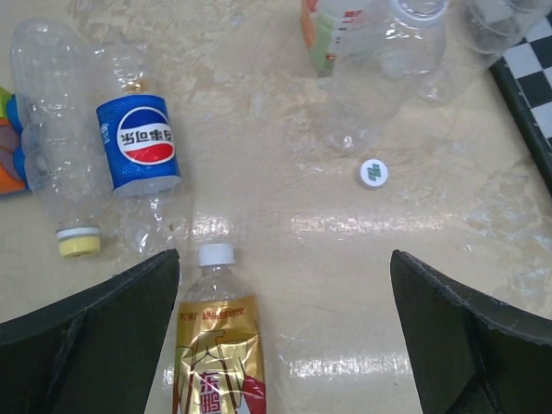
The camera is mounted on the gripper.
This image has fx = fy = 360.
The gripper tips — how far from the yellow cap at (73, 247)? 23.1 centimeters
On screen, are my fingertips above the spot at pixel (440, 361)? yes
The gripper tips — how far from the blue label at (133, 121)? 23.0 centimeters
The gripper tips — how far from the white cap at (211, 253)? 17.8 centimeters
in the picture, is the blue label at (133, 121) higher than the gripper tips yes
